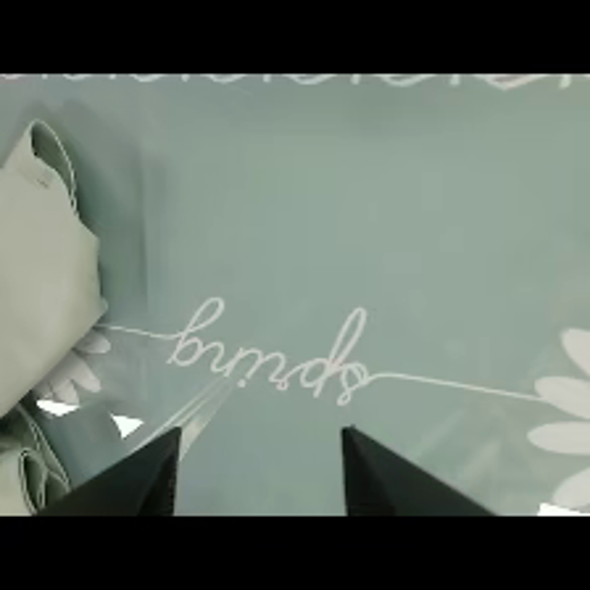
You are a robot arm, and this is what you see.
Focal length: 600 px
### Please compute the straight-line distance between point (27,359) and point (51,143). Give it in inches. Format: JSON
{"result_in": 4.4}

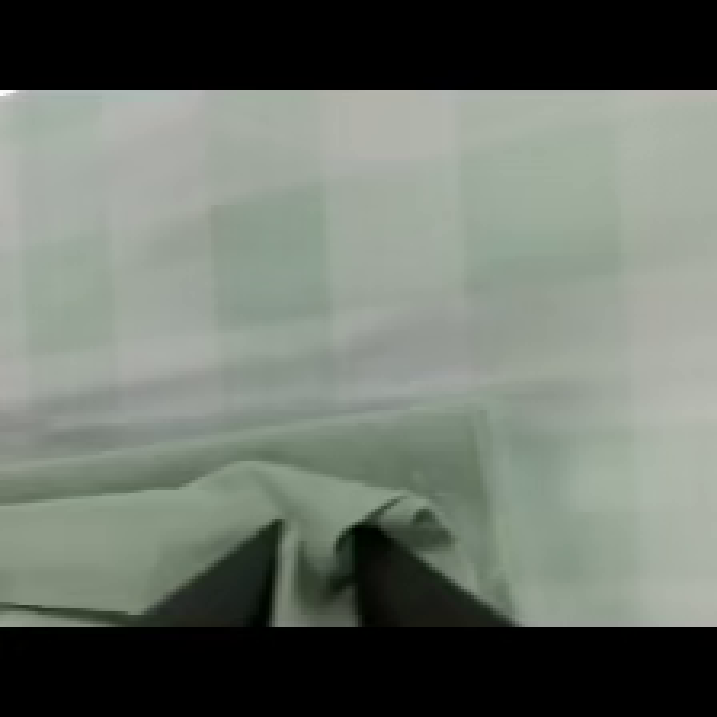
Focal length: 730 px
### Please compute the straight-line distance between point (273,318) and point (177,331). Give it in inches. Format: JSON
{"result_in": 1.4}

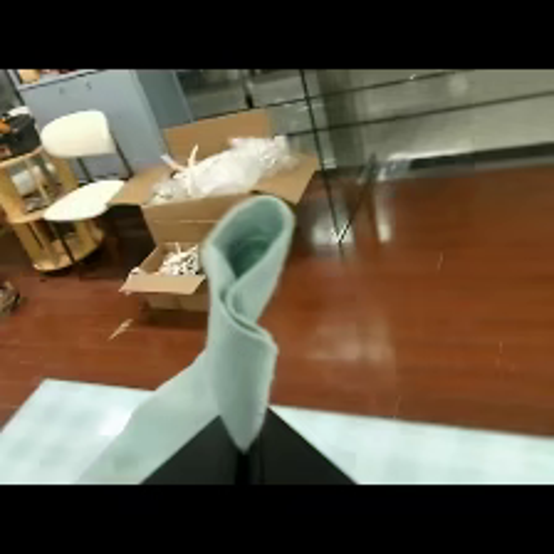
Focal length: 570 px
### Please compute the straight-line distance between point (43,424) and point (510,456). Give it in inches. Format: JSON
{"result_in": 28.9}

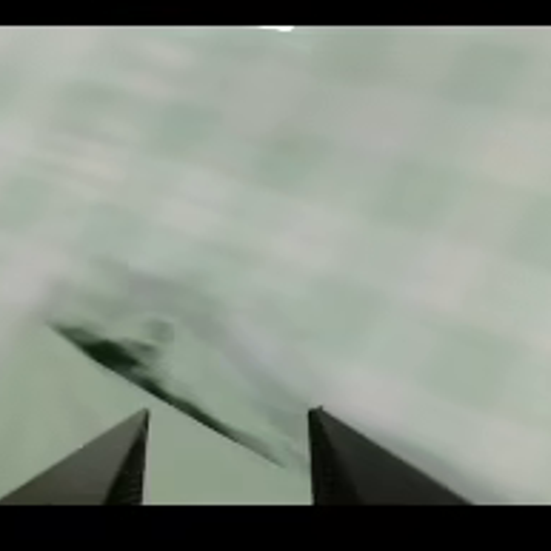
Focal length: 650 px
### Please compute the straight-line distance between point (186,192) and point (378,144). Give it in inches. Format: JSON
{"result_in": 4.3}

